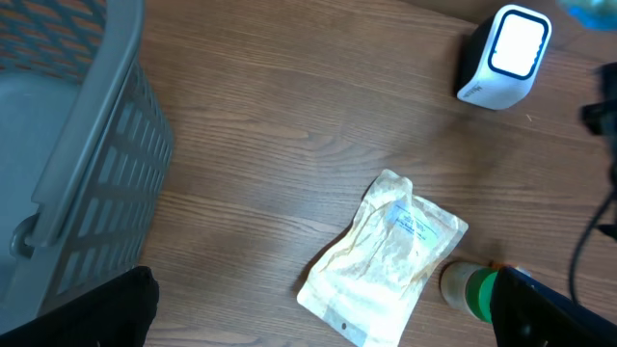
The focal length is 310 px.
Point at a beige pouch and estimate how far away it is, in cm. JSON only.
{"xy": [361, 290], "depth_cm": 40.9}
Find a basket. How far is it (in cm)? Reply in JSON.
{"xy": [87, 136], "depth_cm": 15.7}
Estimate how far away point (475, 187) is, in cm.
48.3
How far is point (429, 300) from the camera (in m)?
0.447
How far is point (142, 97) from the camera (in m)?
0.255
